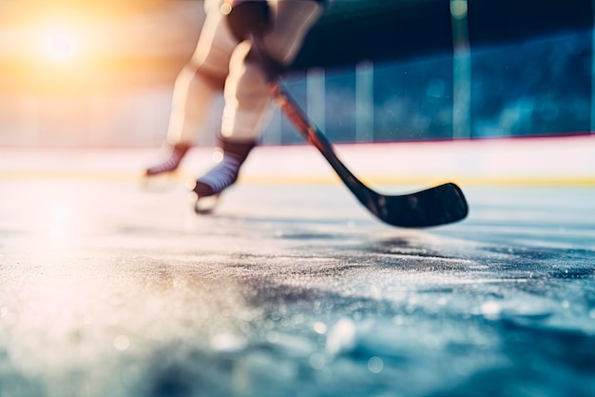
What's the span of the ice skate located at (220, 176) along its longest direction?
Roughly 0.30 m
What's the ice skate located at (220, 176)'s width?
Roughly 0.09 m
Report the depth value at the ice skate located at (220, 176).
Roughly 3.08 m
